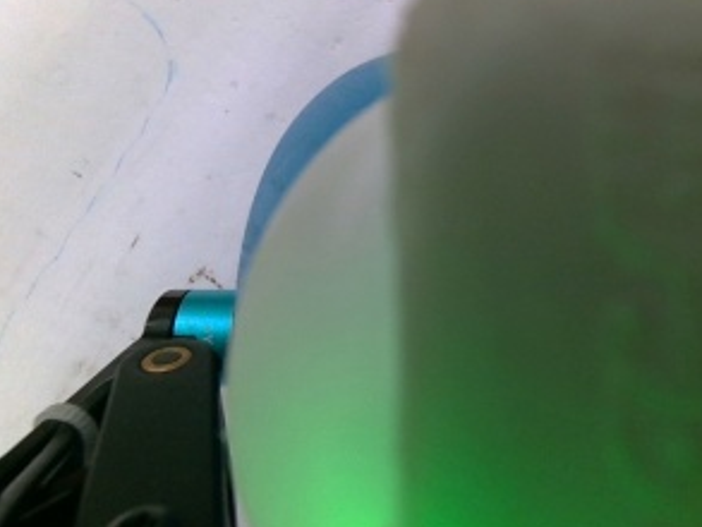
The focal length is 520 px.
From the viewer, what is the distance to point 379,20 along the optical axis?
226 mm

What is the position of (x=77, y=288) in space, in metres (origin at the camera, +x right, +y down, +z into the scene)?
(-0.112, 0.010, 0.229)

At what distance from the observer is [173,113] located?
233mm

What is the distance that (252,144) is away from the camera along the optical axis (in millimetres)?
227

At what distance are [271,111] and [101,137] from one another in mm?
74

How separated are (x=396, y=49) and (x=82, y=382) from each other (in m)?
0.188

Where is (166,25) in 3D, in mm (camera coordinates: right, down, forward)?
(-81, -106, 239)

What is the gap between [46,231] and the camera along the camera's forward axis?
0.234 meters

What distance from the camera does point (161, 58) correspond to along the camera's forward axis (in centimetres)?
23.7

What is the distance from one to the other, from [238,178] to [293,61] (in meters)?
0.057

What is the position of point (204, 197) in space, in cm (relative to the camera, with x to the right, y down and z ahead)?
(-6.0, -2.8, 22.7)

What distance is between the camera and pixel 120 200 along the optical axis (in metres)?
0.231

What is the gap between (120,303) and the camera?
0.741ft

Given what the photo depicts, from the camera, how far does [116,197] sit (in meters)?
0.232

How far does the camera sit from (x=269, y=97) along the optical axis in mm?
228

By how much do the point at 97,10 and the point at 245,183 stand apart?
107 mm

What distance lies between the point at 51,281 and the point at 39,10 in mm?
122

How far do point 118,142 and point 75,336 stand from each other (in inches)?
3.27
